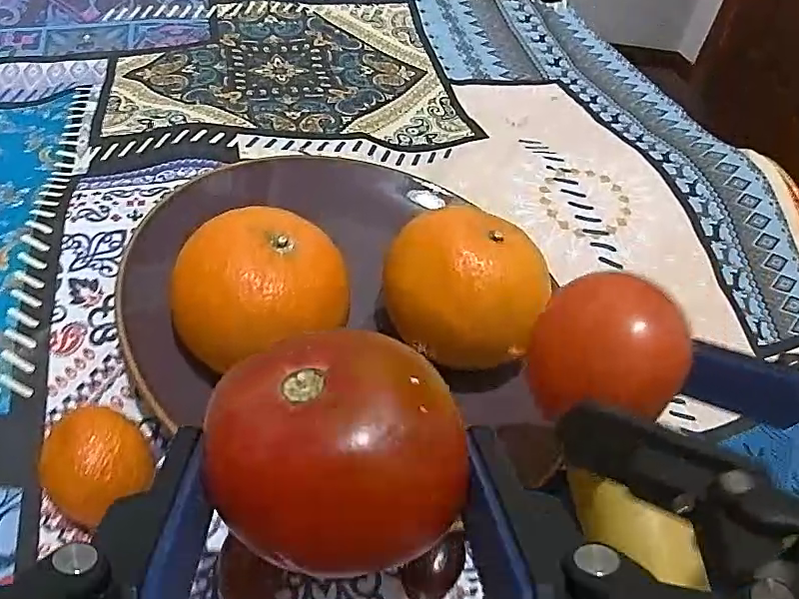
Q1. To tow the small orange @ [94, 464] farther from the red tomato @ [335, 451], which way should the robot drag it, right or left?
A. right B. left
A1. B

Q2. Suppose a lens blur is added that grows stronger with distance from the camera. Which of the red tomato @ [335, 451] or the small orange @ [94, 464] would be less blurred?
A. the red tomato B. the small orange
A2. A

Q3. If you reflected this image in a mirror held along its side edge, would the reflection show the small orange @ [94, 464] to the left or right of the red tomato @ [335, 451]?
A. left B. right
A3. B

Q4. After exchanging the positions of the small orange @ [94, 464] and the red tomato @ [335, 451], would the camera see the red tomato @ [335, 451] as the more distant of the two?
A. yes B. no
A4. A

